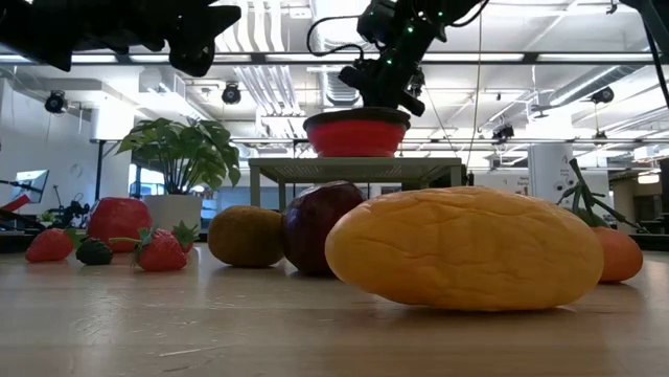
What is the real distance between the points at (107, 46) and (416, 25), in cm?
42.9
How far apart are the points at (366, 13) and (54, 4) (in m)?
0.439
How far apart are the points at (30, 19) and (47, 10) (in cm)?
4.2
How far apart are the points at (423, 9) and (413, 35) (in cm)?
4.3
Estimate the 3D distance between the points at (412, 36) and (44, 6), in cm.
46.9
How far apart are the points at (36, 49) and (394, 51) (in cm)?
46.9
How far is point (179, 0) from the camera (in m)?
0.305
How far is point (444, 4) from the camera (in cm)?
53.1
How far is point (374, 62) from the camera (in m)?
0.609
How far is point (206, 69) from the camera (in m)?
0.415
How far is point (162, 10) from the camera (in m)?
0.307
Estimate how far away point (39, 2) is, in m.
0.342
